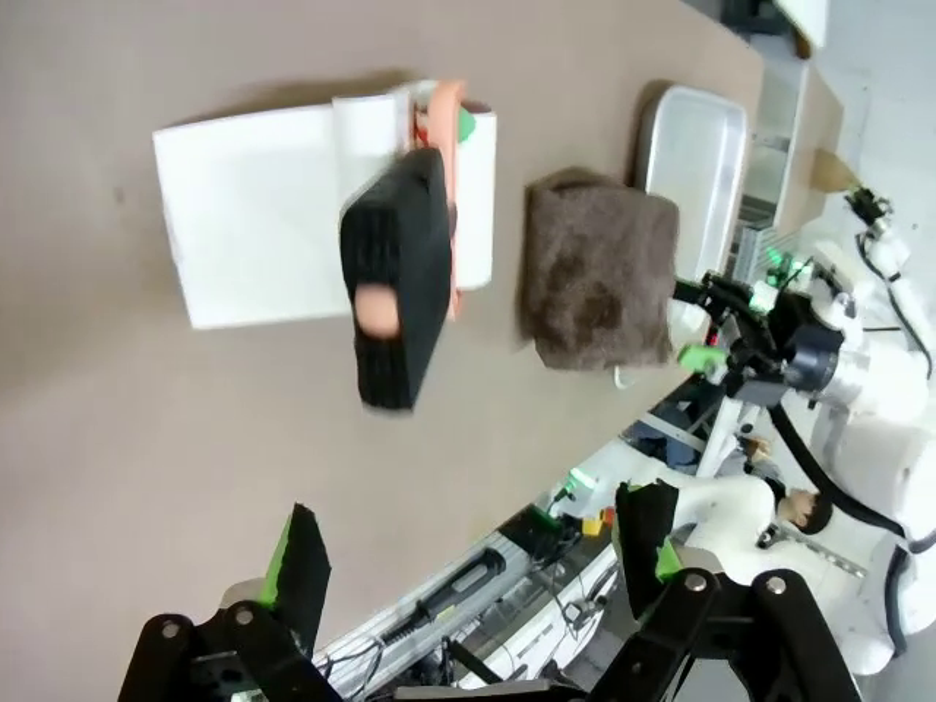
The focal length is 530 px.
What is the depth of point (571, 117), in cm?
39.0
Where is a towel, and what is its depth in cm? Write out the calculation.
Position in the image: (600, 269)
Endpoints: (525, 266), (673, 274)
Apparent size = sqrt((673 - 525)^2 + (274 - 266)^2) = 148 px
Physical size: about 12.4 cm
Distance = focal length * physical size / apparent size = 530 * 12.4 / 148 = 44.4 cm
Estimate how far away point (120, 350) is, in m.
0.217
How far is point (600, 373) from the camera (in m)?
0.630
